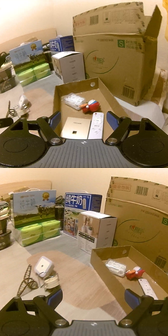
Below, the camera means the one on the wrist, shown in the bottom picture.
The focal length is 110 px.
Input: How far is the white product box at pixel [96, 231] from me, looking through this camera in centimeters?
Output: Approx. 44.7 centimeters
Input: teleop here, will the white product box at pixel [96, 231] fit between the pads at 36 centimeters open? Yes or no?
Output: Yes
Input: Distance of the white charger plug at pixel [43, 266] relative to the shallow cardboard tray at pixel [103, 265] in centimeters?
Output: Approx. 20.3 centimeters
